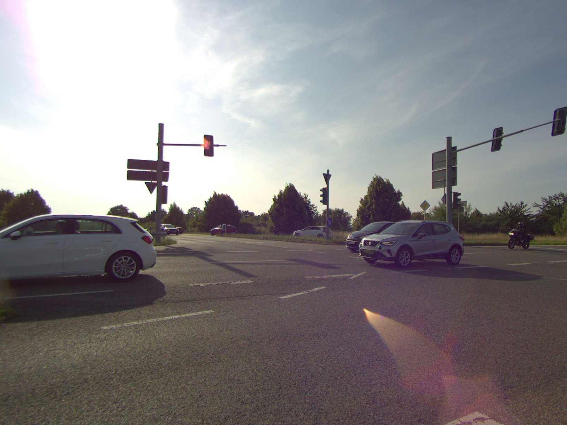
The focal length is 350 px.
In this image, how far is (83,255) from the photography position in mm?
7292

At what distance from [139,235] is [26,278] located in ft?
7.20

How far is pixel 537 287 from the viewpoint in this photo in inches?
317

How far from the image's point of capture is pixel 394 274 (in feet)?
31.4

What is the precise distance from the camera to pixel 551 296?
7089 mm

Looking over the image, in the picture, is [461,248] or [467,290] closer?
[467,290]

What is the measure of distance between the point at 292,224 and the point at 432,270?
135 ft

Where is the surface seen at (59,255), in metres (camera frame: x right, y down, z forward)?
(-4.52, 0.83, 7.04)

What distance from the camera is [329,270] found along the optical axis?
9.83m

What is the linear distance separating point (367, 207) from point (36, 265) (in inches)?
1524

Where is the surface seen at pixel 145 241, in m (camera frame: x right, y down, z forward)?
(-3.13, 0.64, 7.88)

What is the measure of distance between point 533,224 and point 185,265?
70.0 metres

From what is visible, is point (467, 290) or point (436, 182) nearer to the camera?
point (467, 290)

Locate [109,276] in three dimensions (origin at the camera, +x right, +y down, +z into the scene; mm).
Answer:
(-3958, 1391, 7941)

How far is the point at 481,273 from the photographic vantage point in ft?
33.0

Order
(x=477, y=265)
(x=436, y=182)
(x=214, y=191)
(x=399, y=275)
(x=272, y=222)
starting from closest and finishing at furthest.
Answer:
(x=399, y=275)
(x=477, y=265)
(x=436, y=182)
(x=272, y=222)
(x=214, y=191)

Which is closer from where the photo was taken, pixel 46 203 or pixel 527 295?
pixel 527 295

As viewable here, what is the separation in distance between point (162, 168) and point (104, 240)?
1576 cm

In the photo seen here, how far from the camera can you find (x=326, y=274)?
9.04 metres

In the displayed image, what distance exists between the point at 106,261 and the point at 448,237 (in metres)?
10.9

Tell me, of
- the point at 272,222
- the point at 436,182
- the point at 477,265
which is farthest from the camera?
the point at 272,222

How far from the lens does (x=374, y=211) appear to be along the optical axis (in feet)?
136

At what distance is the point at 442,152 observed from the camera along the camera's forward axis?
2564 centimetres
